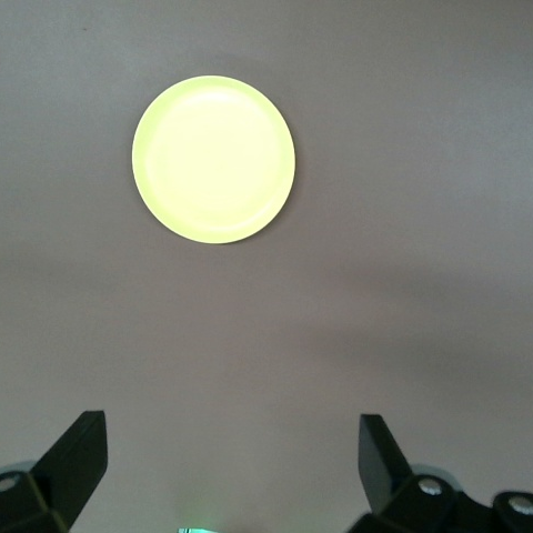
i need the depth for the yellow plate
Measure in cm. Roughly is fine. -> I'd say 49cm.
Looking at the yellow plate, how wide is it (cm)? Roughly is fine. -> It measures about 18cm.
